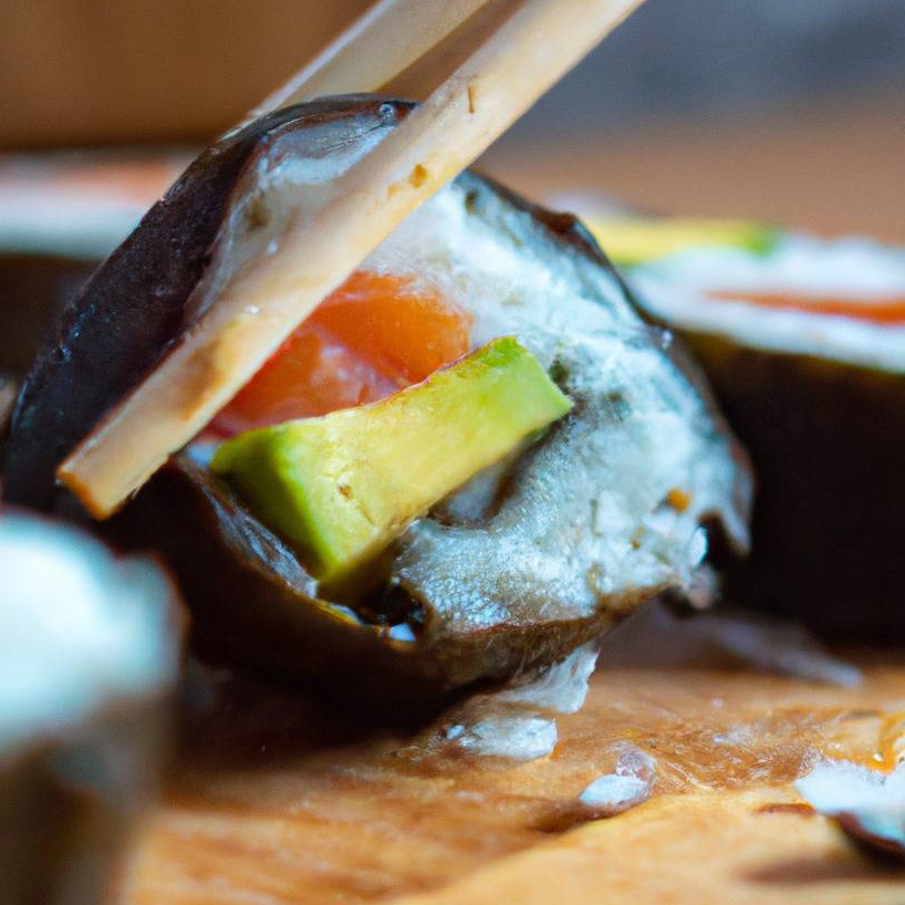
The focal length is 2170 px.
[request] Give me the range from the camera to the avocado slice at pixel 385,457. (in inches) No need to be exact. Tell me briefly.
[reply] About 5 inches.
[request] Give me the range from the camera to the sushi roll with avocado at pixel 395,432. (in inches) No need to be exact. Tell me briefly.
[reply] About 5 inches.
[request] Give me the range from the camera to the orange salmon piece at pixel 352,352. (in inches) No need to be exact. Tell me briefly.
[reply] About 5 inches.
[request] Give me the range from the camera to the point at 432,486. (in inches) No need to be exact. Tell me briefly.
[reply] About 5 inches.
